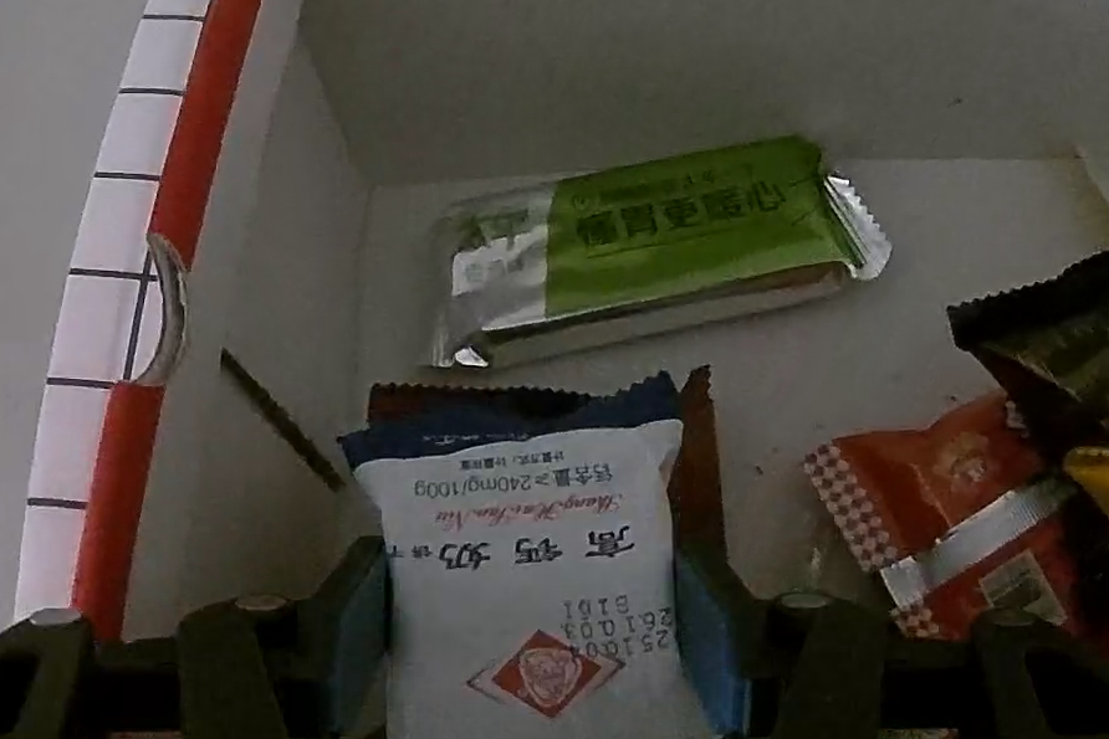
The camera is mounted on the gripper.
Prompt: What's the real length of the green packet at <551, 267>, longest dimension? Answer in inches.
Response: around 4.5 in

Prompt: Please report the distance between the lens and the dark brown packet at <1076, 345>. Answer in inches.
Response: around 6.7 in

